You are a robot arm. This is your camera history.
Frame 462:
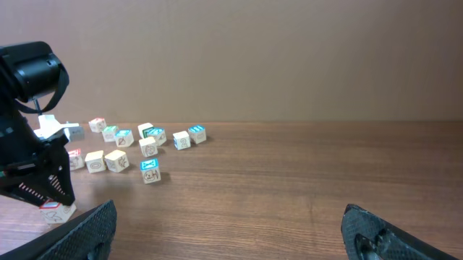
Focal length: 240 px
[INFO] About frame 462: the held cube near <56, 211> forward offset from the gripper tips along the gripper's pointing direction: 7.1 inches
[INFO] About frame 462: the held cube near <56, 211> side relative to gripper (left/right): left
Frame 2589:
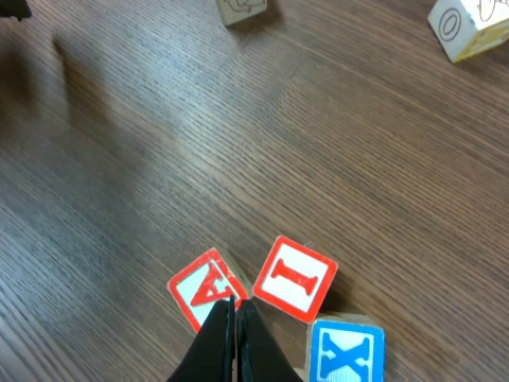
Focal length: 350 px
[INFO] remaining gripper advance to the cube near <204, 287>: 2.1 inches
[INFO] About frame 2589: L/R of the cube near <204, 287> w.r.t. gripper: left
